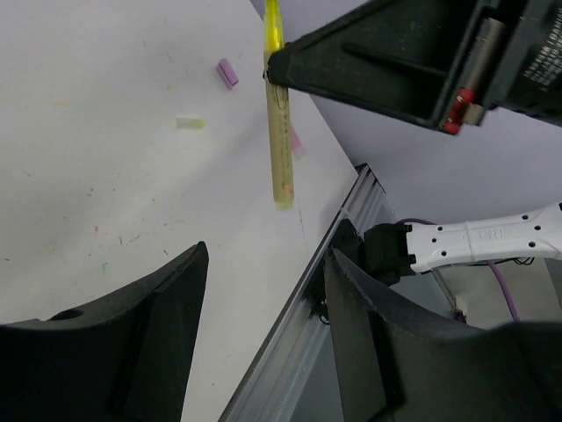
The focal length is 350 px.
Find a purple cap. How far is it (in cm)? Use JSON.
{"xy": [225, 70], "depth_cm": 52.5}
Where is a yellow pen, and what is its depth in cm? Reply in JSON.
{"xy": [276, 94], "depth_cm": 16.5}
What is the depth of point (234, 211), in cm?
48.8
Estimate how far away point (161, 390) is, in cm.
9.5
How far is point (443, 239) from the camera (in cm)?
47.8
